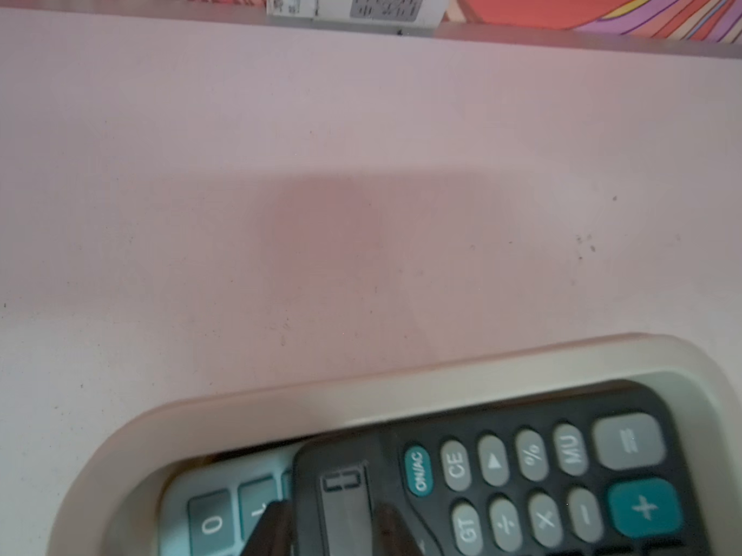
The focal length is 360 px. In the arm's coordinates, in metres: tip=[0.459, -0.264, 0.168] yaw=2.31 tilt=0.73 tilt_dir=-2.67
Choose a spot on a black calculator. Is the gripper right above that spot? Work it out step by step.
Black calculator: at (541, 492)
Going straight down, the gripper lands at: (302, 491)
Gap right in the picture ≈ 0.086 m
Gap up in the picture ≈ 0.000 m
Picture right, in the arm's axes = (cos(yaw), sin(yaw)) = (cos(2.31), sin(2.31)) = (-0.674, 0.739)
Picture up, in the arm's axes = (-sin(yaw), cos(yaw)) = (-0.739, -0.674)
Move = gap right × picture right + gap up × picture up = 0.086 × (-0.674, 0.739) + 0.000 × (-0.739, -0.674) = (-0.058, 0.064) m
Goal = tip + move = (0.459, -0.264) + (-0.058, 0.064) = (0.401, -0.200) m
Distance to move = √((-0.058)² + 0.064²) = 0.086 m
Lined up (within 0.02 m)? 0.086 ≥ 0.02, so no
